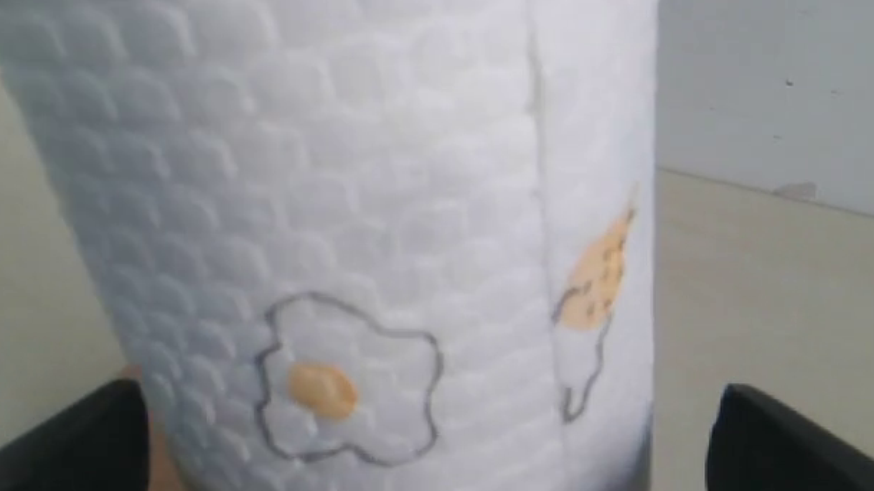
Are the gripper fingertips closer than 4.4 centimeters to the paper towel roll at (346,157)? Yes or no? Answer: No
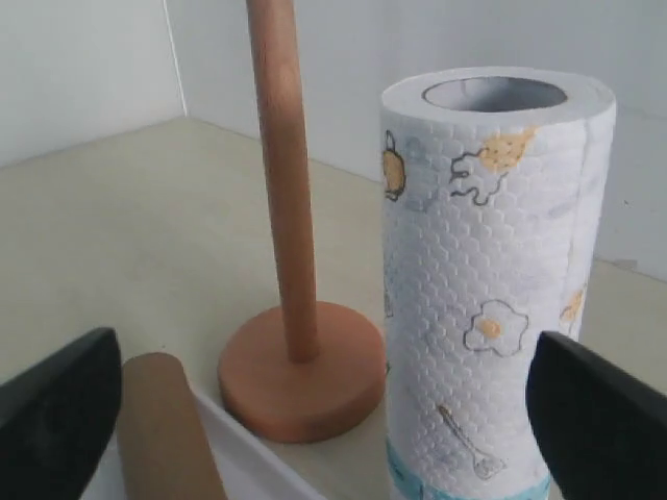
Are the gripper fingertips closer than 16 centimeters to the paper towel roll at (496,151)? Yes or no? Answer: Yes
